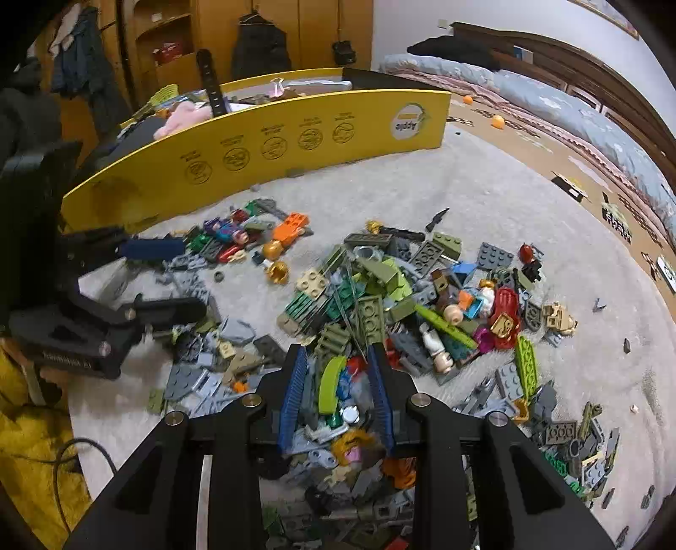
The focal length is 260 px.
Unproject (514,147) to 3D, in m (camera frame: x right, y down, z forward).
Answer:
(0.406, -0.316, 0.433)

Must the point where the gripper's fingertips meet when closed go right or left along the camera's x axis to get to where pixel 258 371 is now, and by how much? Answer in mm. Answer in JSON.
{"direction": "left", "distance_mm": 46}

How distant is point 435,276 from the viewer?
0.547 ft

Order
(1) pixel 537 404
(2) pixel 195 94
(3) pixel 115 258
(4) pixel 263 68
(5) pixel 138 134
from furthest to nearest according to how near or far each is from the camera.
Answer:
(4) pixel 263 68, (2) pixel 195 94, (5) pixel 138 134, (3) pixel 115 258, (1) pixel 537 404

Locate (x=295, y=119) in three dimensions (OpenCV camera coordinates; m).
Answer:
(-0.042, -0.161, 0.214)

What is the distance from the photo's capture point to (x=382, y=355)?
0.355ft

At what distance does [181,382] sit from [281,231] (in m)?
0.128

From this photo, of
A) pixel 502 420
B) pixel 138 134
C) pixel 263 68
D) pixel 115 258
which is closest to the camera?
pixel 502 420

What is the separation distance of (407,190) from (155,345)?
0.860ft

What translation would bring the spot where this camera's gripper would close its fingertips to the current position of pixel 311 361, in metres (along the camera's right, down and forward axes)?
(-0.016, 0.006, 0.010)

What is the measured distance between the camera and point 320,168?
0.277m

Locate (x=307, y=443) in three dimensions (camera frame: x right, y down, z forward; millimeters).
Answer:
(-15, 76, 107)

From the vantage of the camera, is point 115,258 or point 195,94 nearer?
point 115,258

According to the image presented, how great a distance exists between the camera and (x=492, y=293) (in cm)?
14.9

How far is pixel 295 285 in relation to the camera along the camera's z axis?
17.5cm

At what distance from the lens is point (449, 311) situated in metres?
0.128

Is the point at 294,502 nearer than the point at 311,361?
Yes

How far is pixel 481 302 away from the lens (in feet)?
0.463

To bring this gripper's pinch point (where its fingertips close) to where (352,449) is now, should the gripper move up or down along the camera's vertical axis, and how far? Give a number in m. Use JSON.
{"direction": "down", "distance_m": 0.042}

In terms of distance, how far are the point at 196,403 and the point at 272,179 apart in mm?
231

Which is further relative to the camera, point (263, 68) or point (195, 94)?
point (263, 68)

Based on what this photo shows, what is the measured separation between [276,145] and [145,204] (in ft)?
0.482

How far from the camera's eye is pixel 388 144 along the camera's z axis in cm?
29.5

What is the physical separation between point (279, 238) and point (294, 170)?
121 millimetres

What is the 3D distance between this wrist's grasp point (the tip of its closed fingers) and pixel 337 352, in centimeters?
0.7

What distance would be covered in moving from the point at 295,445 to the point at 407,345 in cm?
7.9

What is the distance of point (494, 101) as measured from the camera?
786 millimetres
